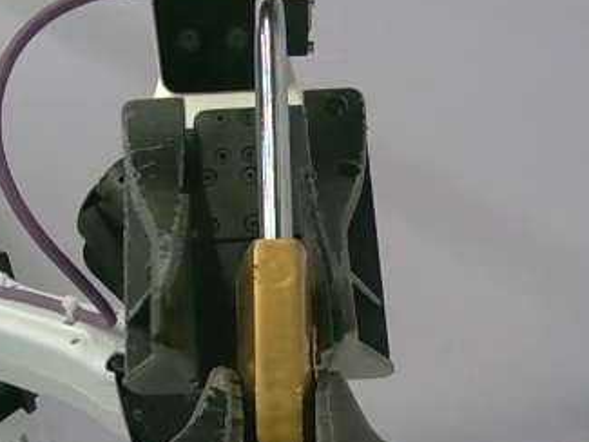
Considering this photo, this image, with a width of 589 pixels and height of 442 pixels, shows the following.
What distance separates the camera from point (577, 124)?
78.2 cm

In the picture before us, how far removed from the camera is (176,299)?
0.561 feet

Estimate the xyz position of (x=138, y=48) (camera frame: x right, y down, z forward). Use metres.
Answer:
(-0.162, -0.178, 0.757)

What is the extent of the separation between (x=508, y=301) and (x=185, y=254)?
0.724 metres

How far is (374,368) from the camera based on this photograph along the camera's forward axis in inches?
8.19

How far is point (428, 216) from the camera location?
81.1 cm

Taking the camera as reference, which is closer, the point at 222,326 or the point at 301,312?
the point at 301,312

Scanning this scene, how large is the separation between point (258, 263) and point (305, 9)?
0.185 meters

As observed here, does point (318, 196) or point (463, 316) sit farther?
point (463, 316)

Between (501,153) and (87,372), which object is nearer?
(87,372)

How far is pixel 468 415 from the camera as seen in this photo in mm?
890

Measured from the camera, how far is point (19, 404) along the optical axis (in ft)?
1.716

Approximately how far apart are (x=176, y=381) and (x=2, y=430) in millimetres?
388

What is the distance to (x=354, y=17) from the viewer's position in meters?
0.748

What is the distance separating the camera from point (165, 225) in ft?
0.648

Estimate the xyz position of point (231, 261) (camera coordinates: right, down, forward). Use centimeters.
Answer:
(-2.1, 1.4, 23.2)

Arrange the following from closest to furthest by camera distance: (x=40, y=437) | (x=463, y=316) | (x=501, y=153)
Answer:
(x=40, y=437)
(x=501, y=153)
(x=463, y=316)

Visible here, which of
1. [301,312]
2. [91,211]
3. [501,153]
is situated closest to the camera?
[301,312]

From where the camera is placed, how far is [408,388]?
0.874 metres

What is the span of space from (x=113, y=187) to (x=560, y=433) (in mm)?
773

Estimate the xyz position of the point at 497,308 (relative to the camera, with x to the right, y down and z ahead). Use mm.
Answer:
(245, 107, 847)

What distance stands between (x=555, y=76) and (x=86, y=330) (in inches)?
22.73

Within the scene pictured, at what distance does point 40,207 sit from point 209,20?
0.592 m
